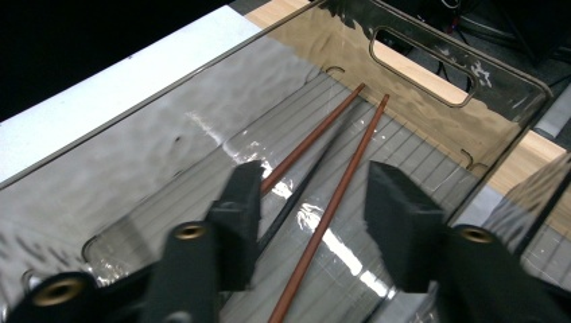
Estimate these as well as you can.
(1) What's the camera's distance to the spot at (x=197, y=182)? A rough figure will do.
Solution: 22 cm.
(2) What's the camera's distance to the black chopstick at (x=296, y=195)? A rough figure will do.
Solution: 21 cm.
(3) What's the camera's distance to the spot at (x=24, y=28)? A rough figure will do.
Solution: 27 cm.
(4) What's the camera's distance to the spot at (x=325, y=267)? A rough figure will do.
Solution: 19 cm.
(5) What's the camera's distance to the spot at (x=333, y=166)? A rough figure will do.
Solution: 22 cm.
(6) What's the camera's distance to the spot at (x=143, y=112)? A rough figure will do.
Solution: 17 cm.
(7) Depth of the spot at (x=18, y=241) from the viewer? A rough figure will do.
Solution: 14 cm.
